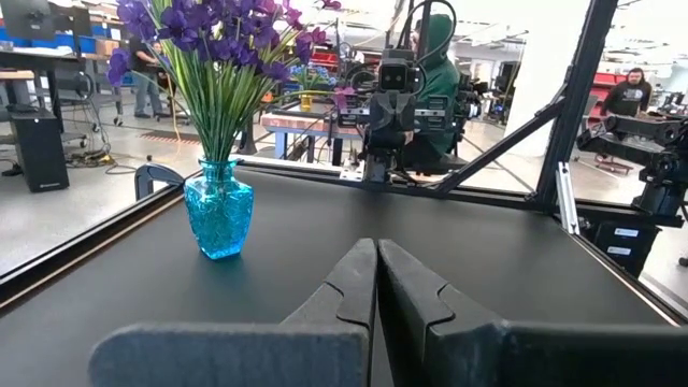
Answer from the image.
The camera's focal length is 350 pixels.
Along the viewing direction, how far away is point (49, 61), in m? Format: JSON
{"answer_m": 3.289}
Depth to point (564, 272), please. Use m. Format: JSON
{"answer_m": 0.501}
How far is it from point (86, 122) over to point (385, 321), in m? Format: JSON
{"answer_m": 5.114}
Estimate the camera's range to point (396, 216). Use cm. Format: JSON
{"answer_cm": 63.0}
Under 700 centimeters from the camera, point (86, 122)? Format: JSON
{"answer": true}
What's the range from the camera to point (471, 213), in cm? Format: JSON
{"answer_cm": 68.0}
